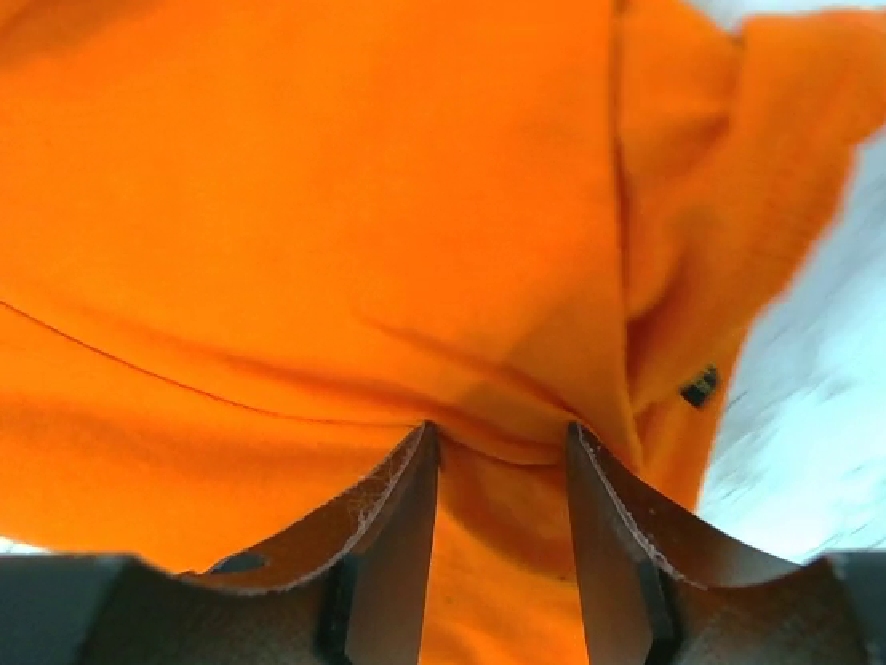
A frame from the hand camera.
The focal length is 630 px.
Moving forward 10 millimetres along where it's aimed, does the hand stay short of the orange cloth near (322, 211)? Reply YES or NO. YES
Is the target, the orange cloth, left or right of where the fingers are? left
